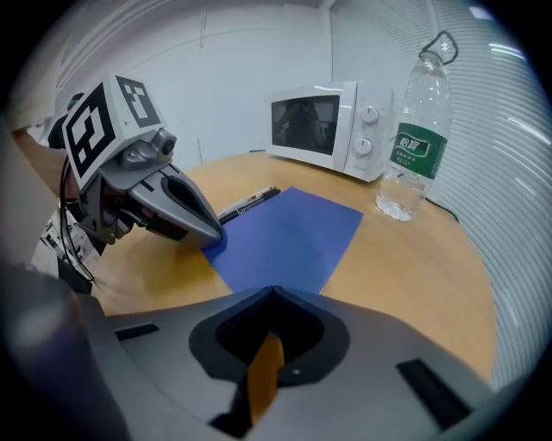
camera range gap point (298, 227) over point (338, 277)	6 centimetres.
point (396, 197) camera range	18 centimetres.
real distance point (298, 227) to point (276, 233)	3 centimetres.
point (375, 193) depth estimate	27 centimetres.
